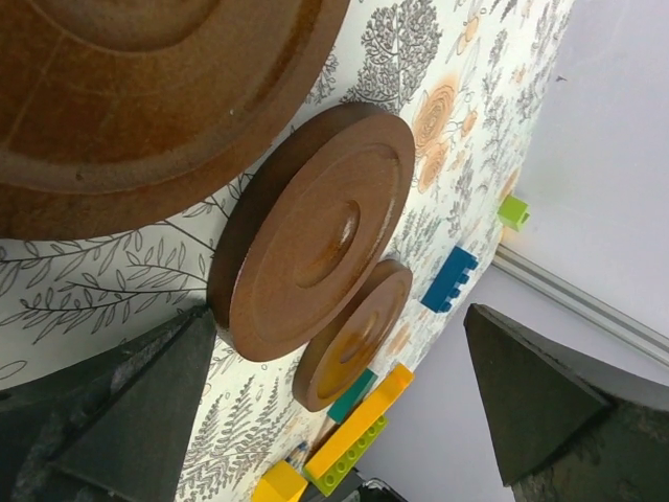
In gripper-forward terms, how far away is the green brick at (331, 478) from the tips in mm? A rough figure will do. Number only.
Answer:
23
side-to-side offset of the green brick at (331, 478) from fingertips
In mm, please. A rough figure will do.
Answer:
left by 7
